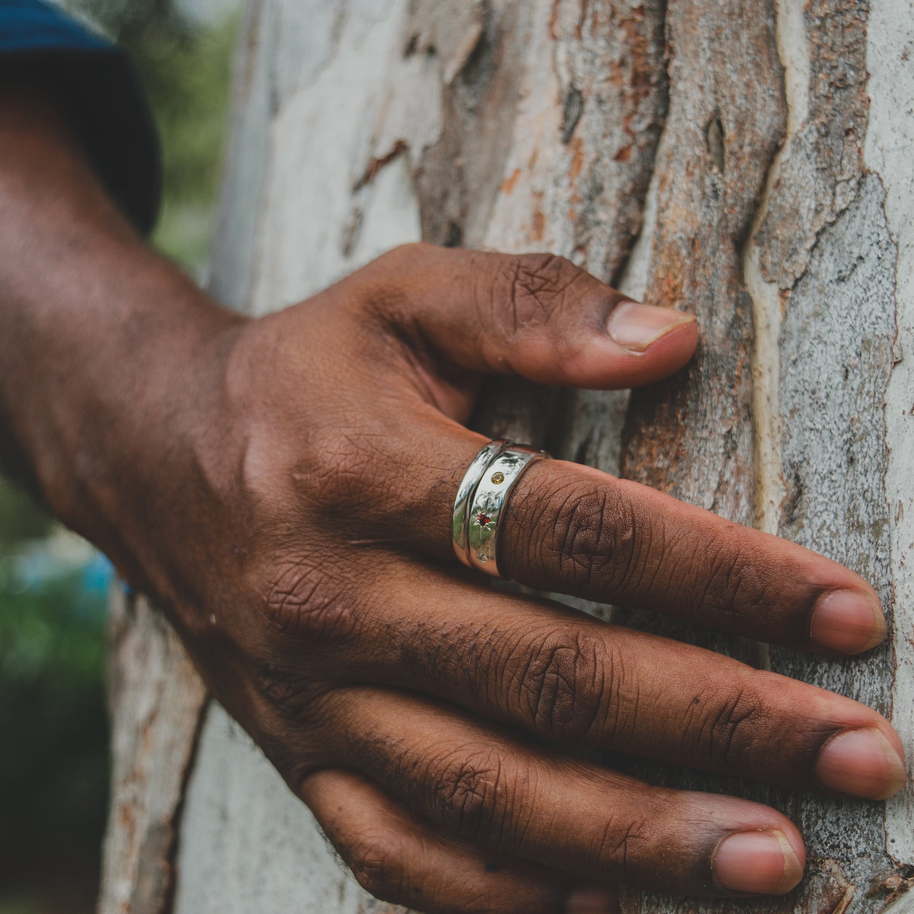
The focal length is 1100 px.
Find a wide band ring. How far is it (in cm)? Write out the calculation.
Pixel: (492, 503)
Edges: (471, 567), (512, 444)
Apparent size = √((512 − 471)² + (567 − 444)²) = 130 px
Actual size ≈ 2.2 cm
Distance from the camera = focal length × actual size ÷ apparent size = 1100 × 2.2 ÷ 130 = 18.6 cm
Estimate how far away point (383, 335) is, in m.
0.21
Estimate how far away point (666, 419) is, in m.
0.20
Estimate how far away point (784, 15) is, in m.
0.21
